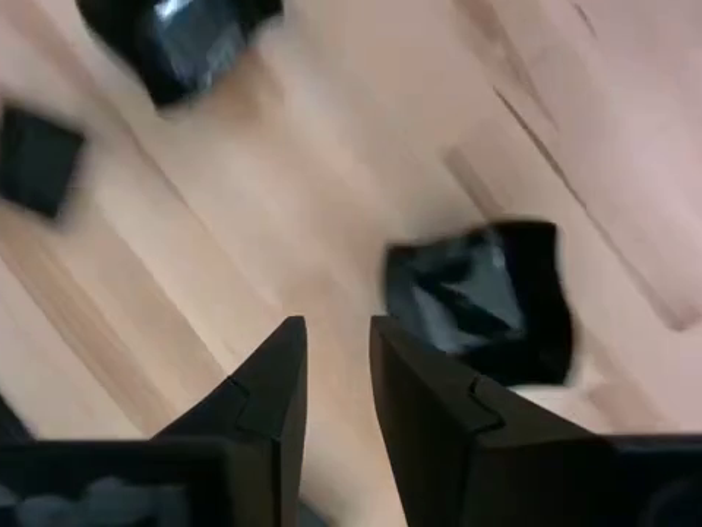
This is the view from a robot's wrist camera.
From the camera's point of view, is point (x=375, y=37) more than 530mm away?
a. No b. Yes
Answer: a. No
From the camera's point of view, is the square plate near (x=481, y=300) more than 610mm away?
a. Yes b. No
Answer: b. No
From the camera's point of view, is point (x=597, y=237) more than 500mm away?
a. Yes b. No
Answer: b. No
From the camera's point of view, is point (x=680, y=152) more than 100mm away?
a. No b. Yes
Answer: b. Yes
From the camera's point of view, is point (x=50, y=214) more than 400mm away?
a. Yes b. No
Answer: b. No
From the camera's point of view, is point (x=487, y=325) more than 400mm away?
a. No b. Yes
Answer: a. No
